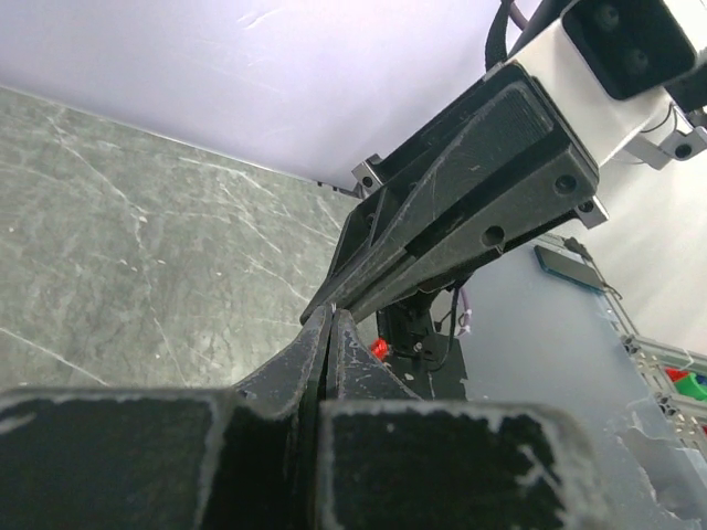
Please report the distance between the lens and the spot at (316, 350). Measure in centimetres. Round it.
10
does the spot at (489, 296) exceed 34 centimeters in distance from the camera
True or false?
True
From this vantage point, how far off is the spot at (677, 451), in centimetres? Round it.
64
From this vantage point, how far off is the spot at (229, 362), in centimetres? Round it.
45
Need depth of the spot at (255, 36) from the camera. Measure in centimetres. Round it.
64
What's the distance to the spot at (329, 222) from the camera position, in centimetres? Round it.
69
